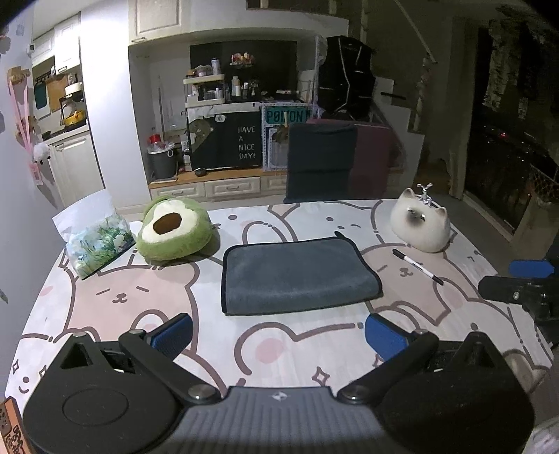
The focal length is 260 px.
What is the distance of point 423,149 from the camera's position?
256.5cm

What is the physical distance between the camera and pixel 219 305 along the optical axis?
46.2 cm

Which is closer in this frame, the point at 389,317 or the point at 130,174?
the point at 389,317

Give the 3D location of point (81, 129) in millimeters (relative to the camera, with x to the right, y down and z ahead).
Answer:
(-1639, -1048, 1520)

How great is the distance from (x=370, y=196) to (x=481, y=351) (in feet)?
7.617

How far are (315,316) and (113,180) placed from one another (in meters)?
2.221

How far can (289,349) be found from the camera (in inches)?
15.63

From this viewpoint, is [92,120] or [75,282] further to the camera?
[92,120]

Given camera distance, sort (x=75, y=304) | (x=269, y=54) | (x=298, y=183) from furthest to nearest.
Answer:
(x=269, y=54)
(x=298, y=183)
(x=75, y=304)

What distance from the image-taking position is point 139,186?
1.982 meters

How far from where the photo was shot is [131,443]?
0.037 meters

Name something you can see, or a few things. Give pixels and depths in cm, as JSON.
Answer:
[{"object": "green avocado plush", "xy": [173, 232], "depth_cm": 50.2}, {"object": "white cat figurine", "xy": [419, 223], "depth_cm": 56.4}, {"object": "dark chair", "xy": [320, 162], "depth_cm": 128.7}, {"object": "black marker", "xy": [418, 266], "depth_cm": 54.1}, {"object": "grey towel", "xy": [297, 274], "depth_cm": 50.6}, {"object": "plastic bag", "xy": [94, 240], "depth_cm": 50.0}]

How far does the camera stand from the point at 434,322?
1.399 ft

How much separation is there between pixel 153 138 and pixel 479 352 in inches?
96.19

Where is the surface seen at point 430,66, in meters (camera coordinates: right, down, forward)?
(1.398, -1.741, 1.611)

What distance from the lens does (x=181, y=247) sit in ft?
1.667

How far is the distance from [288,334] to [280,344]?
23 millimetres

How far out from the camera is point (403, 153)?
2200 mm
